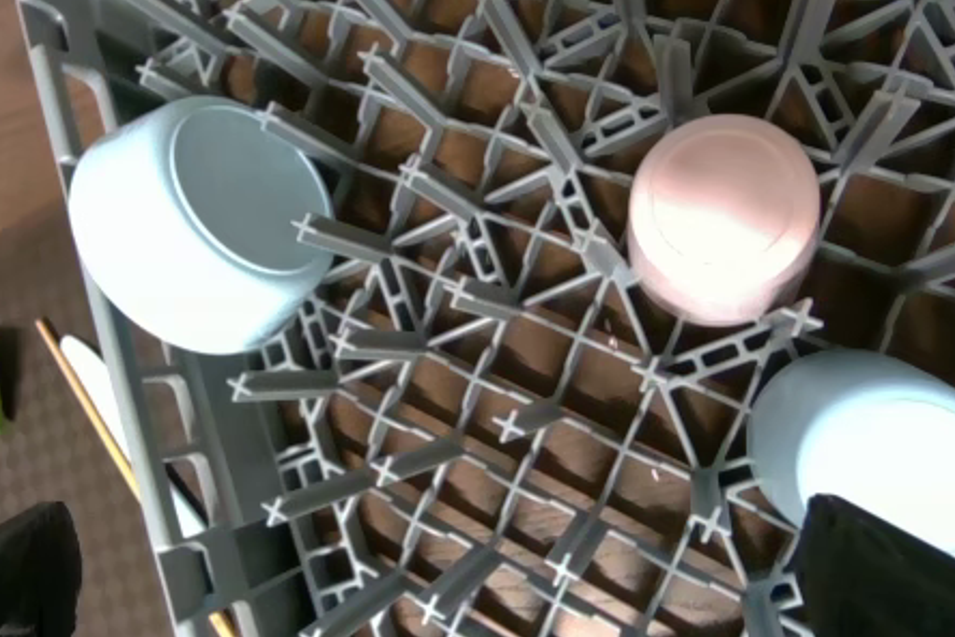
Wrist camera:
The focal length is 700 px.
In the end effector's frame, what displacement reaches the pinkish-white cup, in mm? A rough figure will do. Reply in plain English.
87 millimetres to the right, 12 millimetres up and 143 millimetres forward.
